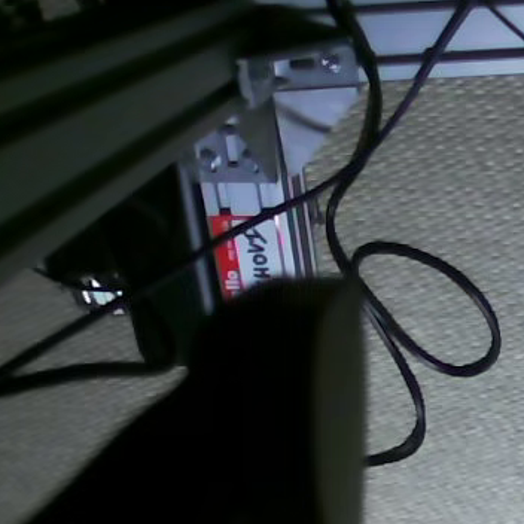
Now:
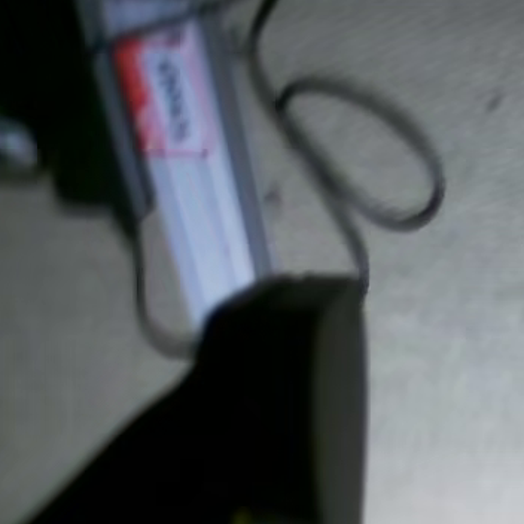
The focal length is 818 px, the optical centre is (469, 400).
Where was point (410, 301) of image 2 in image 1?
[465, 440]
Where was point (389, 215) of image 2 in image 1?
[449, 361]
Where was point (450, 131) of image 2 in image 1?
[510, 287]
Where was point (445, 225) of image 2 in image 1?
[503, 371]
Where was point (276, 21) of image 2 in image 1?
[353, 192]
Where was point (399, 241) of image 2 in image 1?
[458, 386]
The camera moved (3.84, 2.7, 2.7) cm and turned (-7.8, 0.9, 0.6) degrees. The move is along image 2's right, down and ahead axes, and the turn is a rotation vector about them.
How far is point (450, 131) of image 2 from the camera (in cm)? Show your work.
In image 1: (510, 287)
Lens distortion: small
Corrected for the turn = (510, 287) rotated by (7.8, -0.9, -0.6) degrees = (496, 170)
Parallax in x = 496 - 450 = 46 px
Pixels from centre = 496 - 469 = 27 px
Depth = (focal length * move right - pixels from centre * move ahead) / parallax = (818 * 3.84 - 27 * 2.7) / 46 = (3141.12 - 72.9) / 46 = 3068.22 / 46 = 66.7 cm
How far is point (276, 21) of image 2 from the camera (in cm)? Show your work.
In image 1: (353, 192)
Lens distortion: small
Corrected for the turn = (353, 192) rotated by (7.8, -0.9, -0.6) degrees = (331, 69)
Parallax in x = 331 - 276 = 55 px
Pixels from centre = 331 - 469 = -138 px
Depth = (focal length * move right - pixels from centre * move ahead) / parallax = (818 * 3.84 - (-138) * 2.7) / 55 = (3141.12 - (-372.6)) / 55 = 3513.72 / 55 = 63.9 cm
